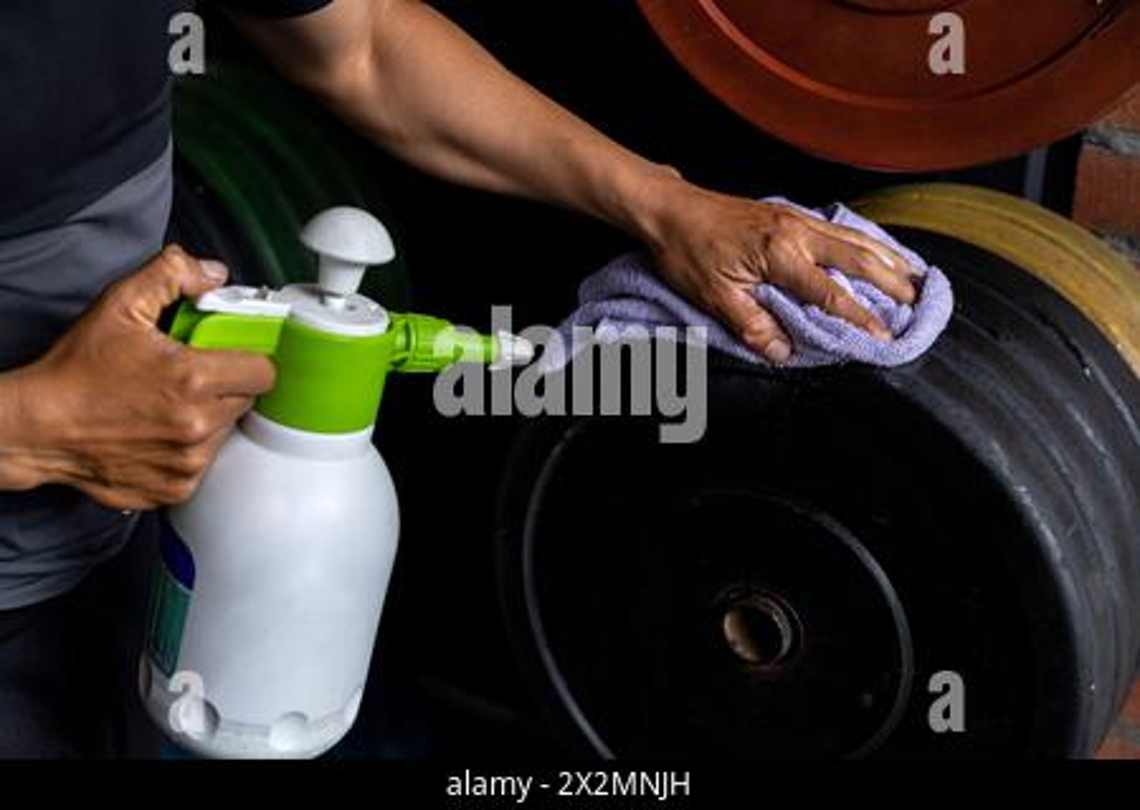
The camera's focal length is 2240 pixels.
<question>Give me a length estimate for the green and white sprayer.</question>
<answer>roughly 29.1 cm</answer>
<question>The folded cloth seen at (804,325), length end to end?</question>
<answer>roughly 22.6 cm</answer>
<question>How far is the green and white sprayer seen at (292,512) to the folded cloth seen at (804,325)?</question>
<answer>roughly 31.0 cm</answer>
